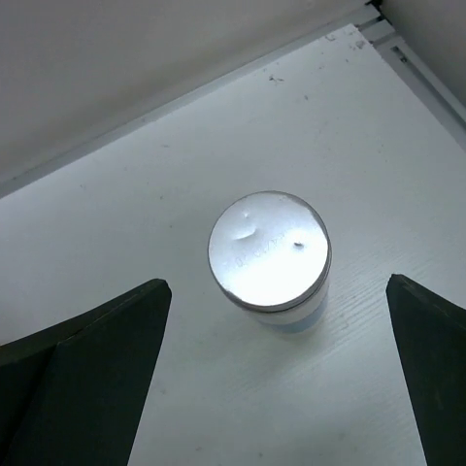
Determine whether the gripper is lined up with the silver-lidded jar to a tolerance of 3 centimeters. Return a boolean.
True

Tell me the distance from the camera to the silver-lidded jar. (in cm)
17.8

